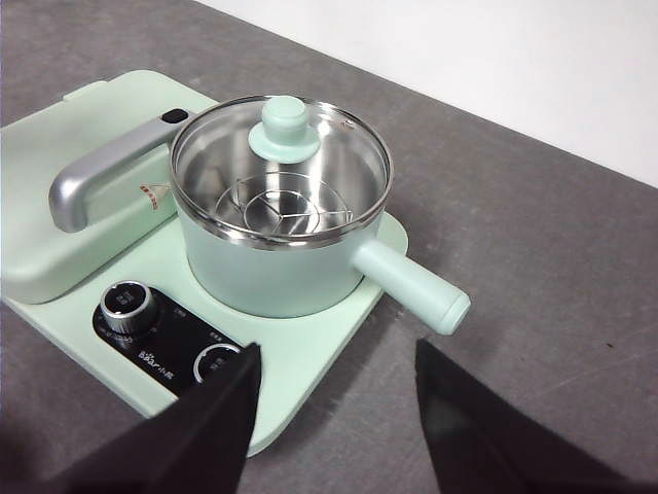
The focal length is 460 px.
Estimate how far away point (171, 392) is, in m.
0.298
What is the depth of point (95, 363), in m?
0.306
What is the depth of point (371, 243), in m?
0.325
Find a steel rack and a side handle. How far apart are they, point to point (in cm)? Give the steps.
Steel rack: at (284, 207), depth ≈ 37.5 cm
Side handle: at (410, 284), depth ≈ 30.7 cm
Difference in the image plane ≈ 10.8 cm
Depth difference = 37.5 − 30.7 = 6.8 cm
Straight-line distance = √(difference in the image plane² + depth difference²) = √(10.8² + 6.8²) = 12.8 cm
